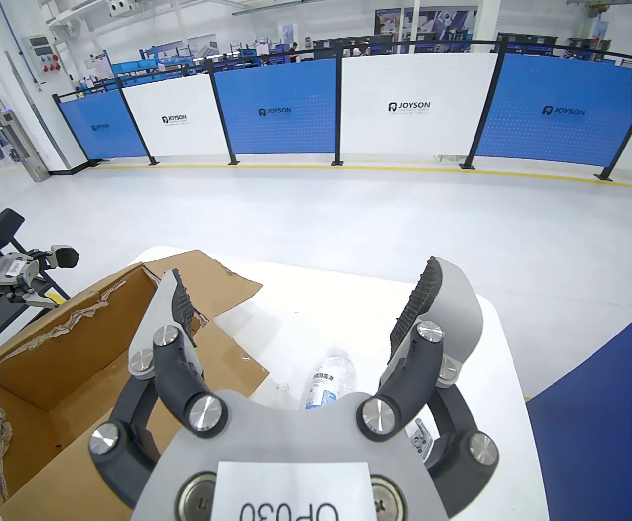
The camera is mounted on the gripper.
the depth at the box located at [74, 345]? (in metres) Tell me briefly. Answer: Close to 0.44 meters.
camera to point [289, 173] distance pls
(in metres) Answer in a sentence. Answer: I'd say 2.83 meters.
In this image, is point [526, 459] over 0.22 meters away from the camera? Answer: yes
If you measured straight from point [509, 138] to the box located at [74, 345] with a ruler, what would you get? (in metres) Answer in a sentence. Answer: The distance is about 3.45 meters.
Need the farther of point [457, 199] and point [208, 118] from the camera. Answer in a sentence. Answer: Point [208, 118] lies farther out.
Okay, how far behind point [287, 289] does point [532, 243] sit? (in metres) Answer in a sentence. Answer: It's 0.97 meters deeper.
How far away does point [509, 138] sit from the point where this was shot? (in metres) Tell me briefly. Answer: Roughly 2.24 meters.
